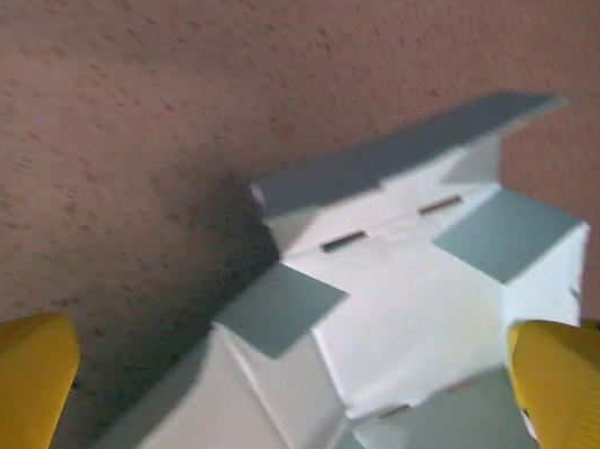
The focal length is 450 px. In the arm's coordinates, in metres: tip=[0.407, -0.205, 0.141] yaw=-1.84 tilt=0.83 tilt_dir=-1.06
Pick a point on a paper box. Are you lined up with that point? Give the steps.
Paper box: pixel (365, 345)
Where the gripper would land if lowered vertically: (117, 273)
Offset right in the picture ≈ 0.119 m
Offset up in the picture ≈ -0.043 m
Picture right, in the arm's axes = (cos(yaw), sin(yaw)) = (cos(-1.84), sin(-1.84)) = (-0.266, -0.964)
Picture up, in the arm's axes = (-sin(yaw), cos(yaw)) = (0.964, -0.266)
Move = offset right × picture right + offset up × picture up = 0.119 × (-0.266, -0.964) + (-0.043) × (0.964, -0.266) = (-0.073, -0.103) m
New position = tip + move = (0.407, -0.205) + (-0.073, -0.103) = (0.334, -0.308) m
Length of the move = √((-0.073)² + (-0.103)²) = 0.126 m
Lined up (within 0.02 m)? 0.126 ≥ 0.02, so no
